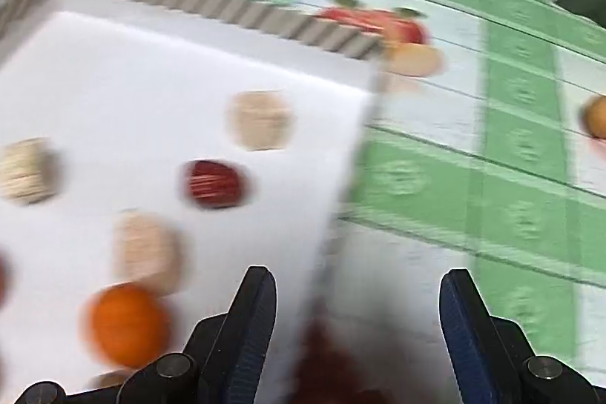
Hit the white tray near (128, 88) from its right side, as seen in the image: would it move toward the picture's middle?
[a] no [b] yes
a

Rotating the picture 90 degrees counterclockwise, which would sit farther left, the orange near (128, 322) or the red date near (214, 185)?
[a] the red date [b] the orange
a

If only the left half of the picture were kept, would the orange near (128, 322) be cropped out?
[a] no [b] yes
a

Hit the white tray near (128, 88) sideways toward the farthest side edge of the frame. Which way is that, left or right?
[a] left [b] right
b

